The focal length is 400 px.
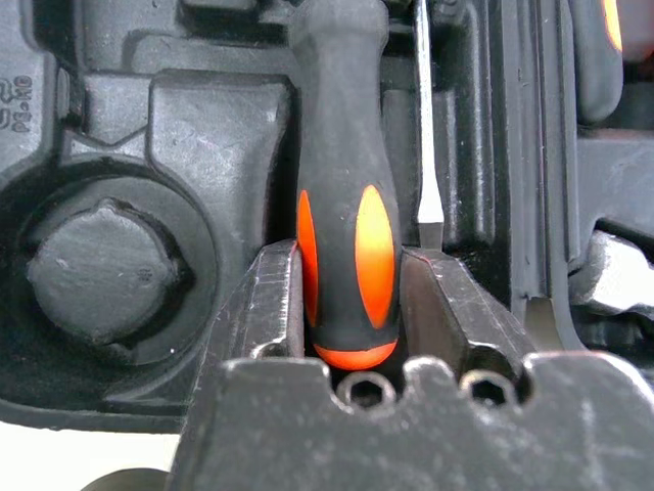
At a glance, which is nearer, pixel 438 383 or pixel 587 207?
pixel 438 383

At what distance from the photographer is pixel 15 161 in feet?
0.30

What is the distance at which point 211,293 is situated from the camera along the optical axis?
0.10 meters

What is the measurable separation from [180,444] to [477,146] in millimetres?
101

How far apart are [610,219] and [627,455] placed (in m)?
0.09

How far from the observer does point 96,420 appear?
0.281 ft

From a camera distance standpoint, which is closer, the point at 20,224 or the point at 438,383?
the point at 438,383

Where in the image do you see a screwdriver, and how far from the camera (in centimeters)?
[341, 206], 9.2 centimeters

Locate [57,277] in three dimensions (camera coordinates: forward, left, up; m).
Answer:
(0.095, 0.063, -0.008)

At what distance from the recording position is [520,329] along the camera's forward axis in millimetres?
66

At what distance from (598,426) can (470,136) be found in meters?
0.09

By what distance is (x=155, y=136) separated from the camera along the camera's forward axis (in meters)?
0.10

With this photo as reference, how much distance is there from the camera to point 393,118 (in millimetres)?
114

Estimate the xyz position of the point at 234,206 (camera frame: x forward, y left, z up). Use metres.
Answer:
(0.098, 0.021, 0.009)

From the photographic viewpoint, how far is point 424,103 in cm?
11.2

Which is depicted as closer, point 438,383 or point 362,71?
point 438,383

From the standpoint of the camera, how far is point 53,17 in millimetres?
102

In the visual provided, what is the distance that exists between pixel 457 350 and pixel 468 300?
1.1 centimetres
